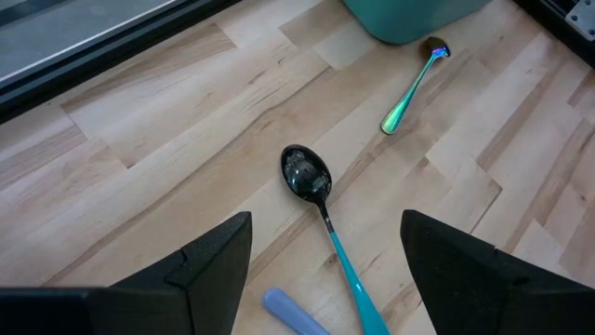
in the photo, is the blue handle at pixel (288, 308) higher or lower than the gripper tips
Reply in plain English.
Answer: In the photo, the blue handle at pixel (288, 308) appears lower than the gripper tips.
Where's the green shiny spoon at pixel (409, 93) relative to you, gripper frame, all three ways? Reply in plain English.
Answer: 0.112 metres to the right, 0.021 metres up and 0.252 metres forward in the gripper frame.
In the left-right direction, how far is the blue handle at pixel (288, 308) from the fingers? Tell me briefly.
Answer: Best guess: 0.020 metres to the left.
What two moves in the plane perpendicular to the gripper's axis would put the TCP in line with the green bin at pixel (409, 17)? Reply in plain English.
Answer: Needs 0.112 metres to the right and 0.102 metres up to point at the green bin at pixel (409, 17).
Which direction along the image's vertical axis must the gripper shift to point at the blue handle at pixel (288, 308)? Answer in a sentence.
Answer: Head down to aim at the blue handle at pixel (288, 308).
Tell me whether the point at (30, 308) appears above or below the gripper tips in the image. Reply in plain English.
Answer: The point at (30, 308) appears below the gripper tips in the image.
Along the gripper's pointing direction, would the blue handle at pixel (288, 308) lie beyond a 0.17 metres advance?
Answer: no
